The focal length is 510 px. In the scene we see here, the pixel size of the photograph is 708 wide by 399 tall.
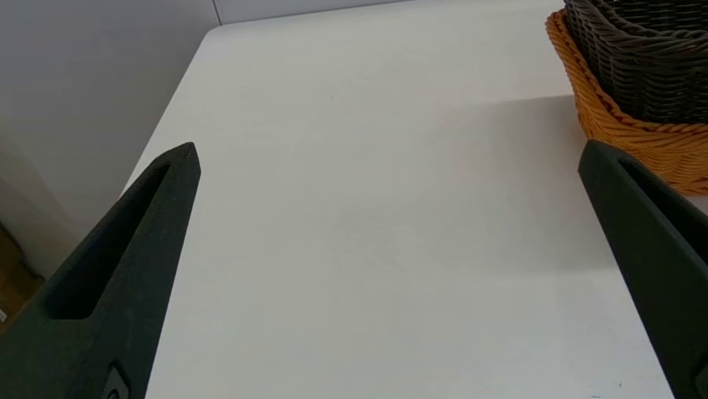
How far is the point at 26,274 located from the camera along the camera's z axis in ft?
3.927

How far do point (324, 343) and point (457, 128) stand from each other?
0.247m

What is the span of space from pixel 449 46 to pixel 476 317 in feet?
1.229

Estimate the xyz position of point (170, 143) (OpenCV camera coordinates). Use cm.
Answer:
(-18.9, -5.8, 52.4)

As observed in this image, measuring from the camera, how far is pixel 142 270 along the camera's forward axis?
0.086m

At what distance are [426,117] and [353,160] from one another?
3.64 inches

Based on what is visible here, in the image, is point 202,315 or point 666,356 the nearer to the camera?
point 666,356

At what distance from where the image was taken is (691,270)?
8.1 cm

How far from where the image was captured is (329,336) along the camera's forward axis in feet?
1.102

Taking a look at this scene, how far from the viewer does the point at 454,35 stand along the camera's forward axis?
618mm

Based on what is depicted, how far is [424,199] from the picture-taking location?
416mm

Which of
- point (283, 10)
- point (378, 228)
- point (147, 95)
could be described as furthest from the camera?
point (147, 95)

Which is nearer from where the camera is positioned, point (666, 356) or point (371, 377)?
point (666, 356)

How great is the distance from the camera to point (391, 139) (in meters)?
0.480

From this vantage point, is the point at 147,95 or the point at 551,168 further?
the point at 147,95

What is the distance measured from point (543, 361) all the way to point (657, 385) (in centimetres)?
6.1

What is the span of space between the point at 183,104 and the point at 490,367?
442mm

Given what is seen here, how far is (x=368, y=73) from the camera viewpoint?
22.67 inches

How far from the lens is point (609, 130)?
1.053ft

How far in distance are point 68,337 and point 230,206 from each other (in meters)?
0.375

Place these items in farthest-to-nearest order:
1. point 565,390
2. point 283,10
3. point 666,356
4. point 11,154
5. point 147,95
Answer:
point 11,154
point 147,95
point 283,10
point 565,390
point 666,356

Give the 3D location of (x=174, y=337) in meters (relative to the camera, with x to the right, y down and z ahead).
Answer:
(-0.122, 0.094, 0.351)

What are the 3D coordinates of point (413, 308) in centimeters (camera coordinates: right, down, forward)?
(4.0, 7.3, 34.3)
